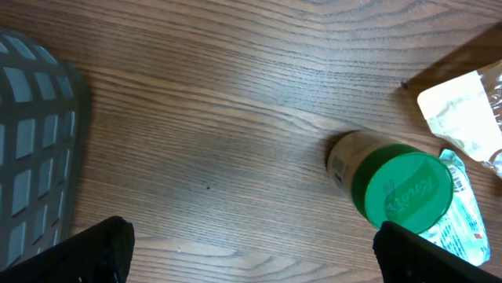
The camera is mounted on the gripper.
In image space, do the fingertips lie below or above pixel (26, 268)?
Above
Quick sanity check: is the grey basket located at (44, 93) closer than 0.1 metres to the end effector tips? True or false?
False
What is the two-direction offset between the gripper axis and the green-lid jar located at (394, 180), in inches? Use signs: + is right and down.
+4.0, +1.2
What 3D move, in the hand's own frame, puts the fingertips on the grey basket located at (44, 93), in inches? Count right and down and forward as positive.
-5.1, -1.2, +3.3
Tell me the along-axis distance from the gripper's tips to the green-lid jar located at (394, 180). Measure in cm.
7.8
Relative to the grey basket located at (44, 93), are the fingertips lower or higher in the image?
Lower
